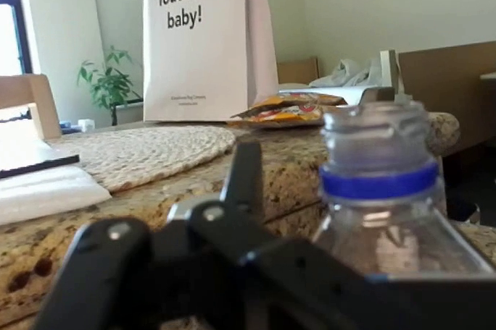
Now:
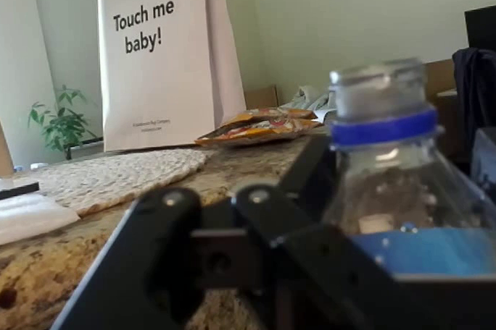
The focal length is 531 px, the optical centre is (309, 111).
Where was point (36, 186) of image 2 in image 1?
[77, 157]
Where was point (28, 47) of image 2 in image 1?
[80, 6]
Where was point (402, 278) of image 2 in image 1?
on the gripper
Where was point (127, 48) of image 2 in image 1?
[169, 23]
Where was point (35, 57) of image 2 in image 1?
[85, 17]
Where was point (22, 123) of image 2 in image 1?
[72, 80]
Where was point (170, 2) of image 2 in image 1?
out of view
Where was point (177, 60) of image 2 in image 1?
[215, 39]
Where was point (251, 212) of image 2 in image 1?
on the gripper
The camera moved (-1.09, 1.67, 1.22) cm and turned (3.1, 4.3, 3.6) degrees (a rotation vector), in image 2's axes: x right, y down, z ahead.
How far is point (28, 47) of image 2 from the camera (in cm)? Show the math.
Match in image 1: (80, 6)
Lens distortion: small
Without the rotation = (80, 6) rotated by (-3.1, -4.3, -3.6) degrees = (28, 48)
Disparity in y = 48 - 47 = 1 px, too small to triangulate
Estimated depth: about 389.8 cm
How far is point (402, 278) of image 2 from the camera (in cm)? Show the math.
Match in image 1: it moves with the camera, so can't triangulate
Estimated depth: about 10.0 cm
